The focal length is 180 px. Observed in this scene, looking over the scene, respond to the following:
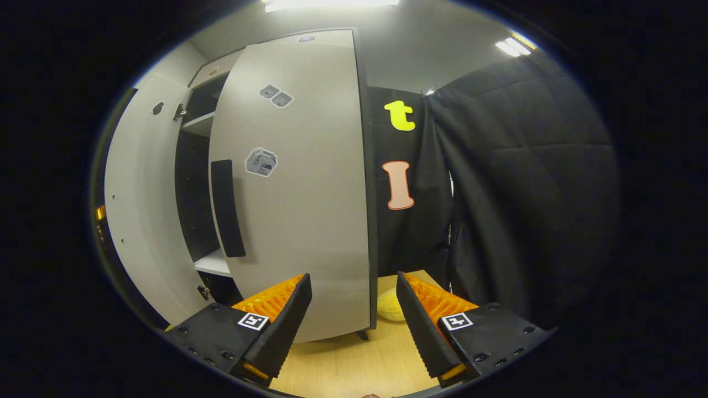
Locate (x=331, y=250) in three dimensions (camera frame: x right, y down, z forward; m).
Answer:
(-0.040, 0.093, 0.295)

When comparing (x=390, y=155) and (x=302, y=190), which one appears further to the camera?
(x=390, y=155)

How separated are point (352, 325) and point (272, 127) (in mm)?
500

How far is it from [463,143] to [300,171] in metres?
0.97

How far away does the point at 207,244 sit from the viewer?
41.1 centimetres

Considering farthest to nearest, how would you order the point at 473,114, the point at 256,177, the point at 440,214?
the point at 440,214
the point at 473,114
the point at 256,177

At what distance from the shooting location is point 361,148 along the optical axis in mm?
292

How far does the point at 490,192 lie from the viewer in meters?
0.70

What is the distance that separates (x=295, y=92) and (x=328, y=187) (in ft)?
0.68

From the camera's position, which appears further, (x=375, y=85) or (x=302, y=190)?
(x=375, y=85)

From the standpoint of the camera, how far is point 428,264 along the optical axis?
3.367 feet

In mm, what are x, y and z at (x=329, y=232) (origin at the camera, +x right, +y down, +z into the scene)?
(-43, 56, 290)

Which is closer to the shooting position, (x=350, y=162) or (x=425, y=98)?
(x=350, y=162)

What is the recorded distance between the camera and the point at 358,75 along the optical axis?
10.71 inches

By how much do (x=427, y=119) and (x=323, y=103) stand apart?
1086 mm

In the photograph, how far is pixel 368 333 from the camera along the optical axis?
1.421 ft

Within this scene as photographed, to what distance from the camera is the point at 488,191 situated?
71.6cm

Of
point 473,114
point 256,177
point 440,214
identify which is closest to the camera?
point 256,177

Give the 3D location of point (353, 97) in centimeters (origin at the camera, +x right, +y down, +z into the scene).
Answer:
(-0.3, -22.6, 27.8)

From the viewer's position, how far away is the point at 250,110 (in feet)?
0.73

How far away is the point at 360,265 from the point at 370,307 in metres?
0.14

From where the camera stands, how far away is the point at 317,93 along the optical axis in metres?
0.26

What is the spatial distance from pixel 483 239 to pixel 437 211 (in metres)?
0.35
